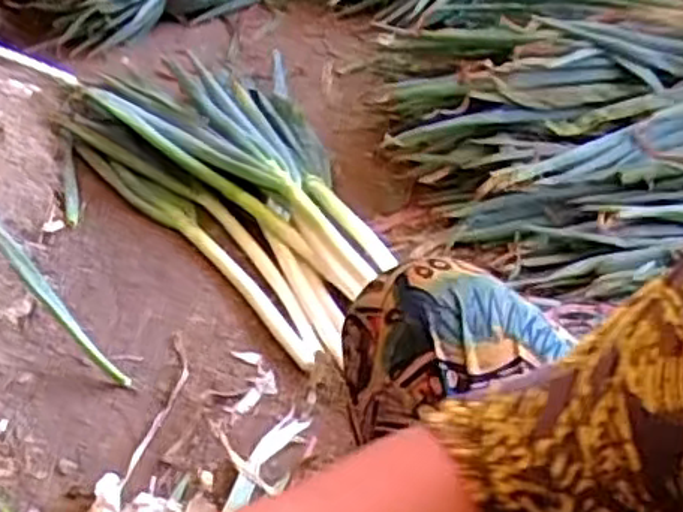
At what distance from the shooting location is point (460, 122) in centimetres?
133.8

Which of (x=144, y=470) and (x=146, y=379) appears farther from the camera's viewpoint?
(x=146, y=379)

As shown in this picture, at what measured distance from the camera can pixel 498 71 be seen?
1331 mm

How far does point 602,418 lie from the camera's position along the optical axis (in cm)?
32.2

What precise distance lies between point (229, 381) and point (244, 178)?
1.201ft

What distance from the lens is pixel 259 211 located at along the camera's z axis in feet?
4.274

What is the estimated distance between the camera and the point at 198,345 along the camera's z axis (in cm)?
114.9

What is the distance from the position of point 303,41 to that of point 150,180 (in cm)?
64.4

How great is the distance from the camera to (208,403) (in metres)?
1.064

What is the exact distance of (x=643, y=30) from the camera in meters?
1.418

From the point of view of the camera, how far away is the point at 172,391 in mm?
1097

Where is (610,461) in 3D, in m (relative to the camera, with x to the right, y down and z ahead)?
(0.098, 0.075, 0.321)

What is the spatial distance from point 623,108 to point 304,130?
0.532 m

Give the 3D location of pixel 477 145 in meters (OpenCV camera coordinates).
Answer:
(0.209, -0.170, 1.342)

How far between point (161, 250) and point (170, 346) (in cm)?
20.7

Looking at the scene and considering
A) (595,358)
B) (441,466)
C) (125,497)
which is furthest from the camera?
(125,497)

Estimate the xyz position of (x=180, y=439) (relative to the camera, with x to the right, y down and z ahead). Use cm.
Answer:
(-19.1, 21.8, 101.4)

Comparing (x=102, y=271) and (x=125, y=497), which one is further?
(x=102, y=271)

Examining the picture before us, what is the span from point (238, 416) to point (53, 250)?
0.455 metres

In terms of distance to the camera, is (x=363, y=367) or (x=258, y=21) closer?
(x=363, y=367)

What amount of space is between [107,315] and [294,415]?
1.062 ft

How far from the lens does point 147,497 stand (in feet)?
2.971

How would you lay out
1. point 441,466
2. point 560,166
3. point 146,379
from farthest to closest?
point 560,166
point 146,379
point 441,466
